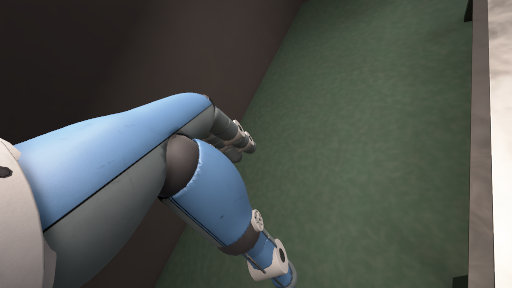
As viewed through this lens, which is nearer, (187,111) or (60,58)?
(187,111)

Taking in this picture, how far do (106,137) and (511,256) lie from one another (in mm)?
568

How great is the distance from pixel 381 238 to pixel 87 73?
1894 mm

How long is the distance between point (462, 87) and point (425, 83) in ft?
0.61

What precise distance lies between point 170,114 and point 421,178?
54.20 inches

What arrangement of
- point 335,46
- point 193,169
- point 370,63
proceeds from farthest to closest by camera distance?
point 335,46
point 370,63
point 193,169

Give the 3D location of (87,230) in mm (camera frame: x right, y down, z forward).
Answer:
(-56, 29, 65)

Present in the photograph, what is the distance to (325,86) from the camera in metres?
1.80

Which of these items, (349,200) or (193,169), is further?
(349,200)

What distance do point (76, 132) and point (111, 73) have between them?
4.914ft

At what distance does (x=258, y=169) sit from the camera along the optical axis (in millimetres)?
1692

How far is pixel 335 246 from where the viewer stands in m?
1.11

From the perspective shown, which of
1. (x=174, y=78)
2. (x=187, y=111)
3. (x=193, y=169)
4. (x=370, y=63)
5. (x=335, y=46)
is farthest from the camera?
(x=335, y=46)

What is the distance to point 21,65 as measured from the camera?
0.95 m

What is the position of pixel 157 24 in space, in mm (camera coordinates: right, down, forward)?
(-714, -866, 1412)

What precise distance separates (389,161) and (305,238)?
0.71 metres

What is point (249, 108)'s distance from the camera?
7.294ft

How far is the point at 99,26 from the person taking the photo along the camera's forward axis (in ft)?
3.82

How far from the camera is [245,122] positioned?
2.13 meters

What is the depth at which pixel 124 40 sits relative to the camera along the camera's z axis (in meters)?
1.27

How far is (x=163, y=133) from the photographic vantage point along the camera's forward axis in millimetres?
106

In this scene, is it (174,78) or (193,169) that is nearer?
(193,169)

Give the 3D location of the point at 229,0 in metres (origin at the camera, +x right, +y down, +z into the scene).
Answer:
(-0.257, -1.391, 1.887)
